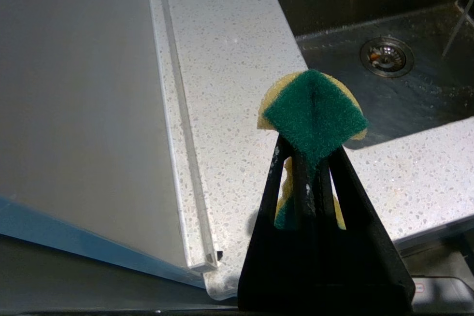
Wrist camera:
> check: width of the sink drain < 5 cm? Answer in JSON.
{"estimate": false}
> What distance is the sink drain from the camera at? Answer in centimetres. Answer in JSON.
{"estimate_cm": 69.8}
